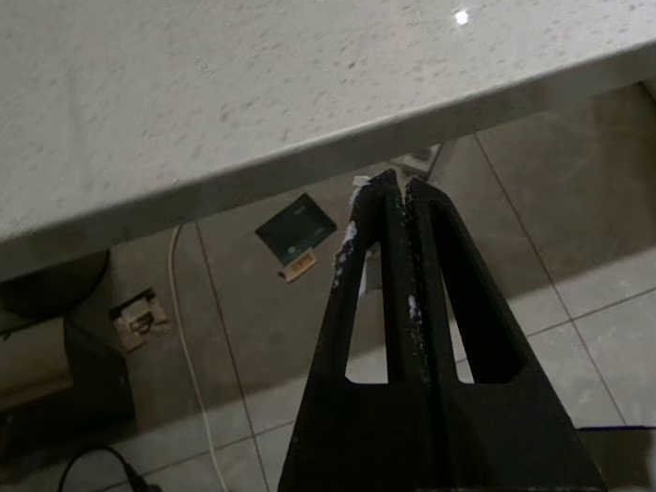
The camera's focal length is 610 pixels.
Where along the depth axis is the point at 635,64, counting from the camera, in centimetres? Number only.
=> 32.6
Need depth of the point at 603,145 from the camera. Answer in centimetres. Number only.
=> 128.9
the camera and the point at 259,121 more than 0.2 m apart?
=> yes
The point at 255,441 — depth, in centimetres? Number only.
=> 108.1
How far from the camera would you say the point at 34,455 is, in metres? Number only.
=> 1.075
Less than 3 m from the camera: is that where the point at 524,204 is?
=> yes
